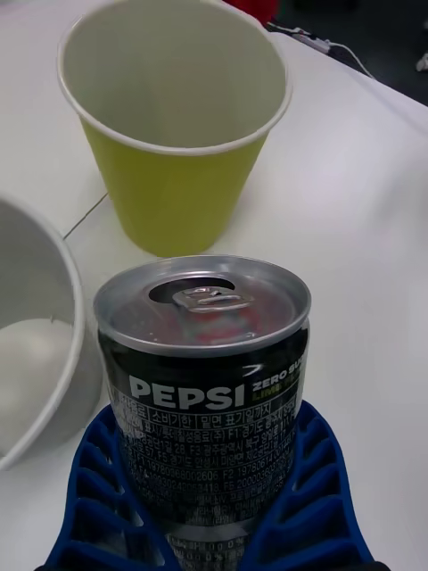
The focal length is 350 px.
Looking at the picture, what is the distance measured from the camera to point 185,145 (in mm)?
479

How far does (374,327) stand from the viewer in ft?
1.571

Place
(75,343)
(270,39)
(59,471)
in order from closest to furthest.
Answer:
1. (75,343)
2. (270,39)
3. (59,471)

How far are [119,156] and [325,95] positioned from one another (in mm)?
528

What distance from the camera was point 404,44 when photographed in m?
2.028

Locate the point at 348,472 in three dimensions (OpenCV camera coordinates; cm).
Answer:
(15.8, 21.6, 40.5)

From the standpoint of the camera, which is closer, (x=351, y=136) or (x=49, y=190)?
(x=49, y=190)

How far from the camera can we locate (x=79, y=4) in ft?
2.188

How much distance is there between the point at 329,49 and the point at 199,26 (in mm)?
2028

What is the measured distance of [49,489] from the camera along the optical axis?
36.3 centimetres

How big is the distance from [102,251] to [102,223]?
4.4 cm

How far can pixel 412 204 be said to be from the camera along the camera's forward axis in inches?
22.54

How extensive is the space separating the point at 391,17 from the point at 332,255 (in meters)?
2.466

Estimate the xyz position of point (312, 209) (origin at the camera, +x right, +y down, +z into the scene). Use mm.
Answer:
(155, -122, 544)

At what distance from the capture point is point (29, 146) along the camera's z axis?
524 mm

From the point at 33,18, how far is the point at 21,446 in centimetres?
77.0

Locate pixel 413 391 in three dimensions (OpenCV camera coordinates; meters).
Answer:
(0.260, 0.135, 0.451)

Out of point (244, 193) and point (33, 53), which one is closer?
point (244, 193)

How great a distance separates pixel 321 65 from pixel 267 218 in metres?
0.391

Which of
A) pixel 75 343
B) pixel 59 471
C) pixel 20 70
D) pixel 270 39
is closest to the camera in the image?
pixel 75 343

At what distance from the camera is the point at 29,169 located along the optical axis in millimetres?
508

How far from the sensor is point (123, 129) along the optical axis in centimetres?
42.7
